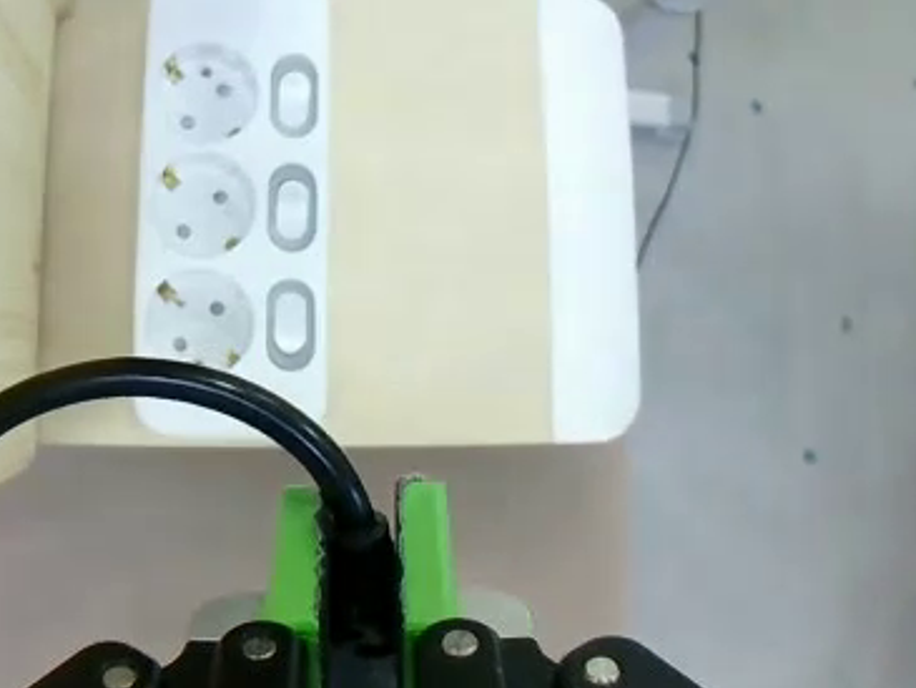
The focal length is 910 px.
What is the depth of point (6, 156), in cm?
28.5
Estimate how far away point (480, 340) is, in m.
0.372
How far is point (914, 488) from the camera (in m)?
1.456
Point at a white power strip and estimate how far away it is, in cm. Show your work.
Pixel: (232, 259)
Edge pixels: (142, 190), (328, 192)
Size in pixels = √((328 − 142)² + (192 − 190)²) = 186 px
Real size ≈ 6.8 cm
Depth = focal length × real size / size in pixels = 910 × 6.8 / 186 = 33.3 cm
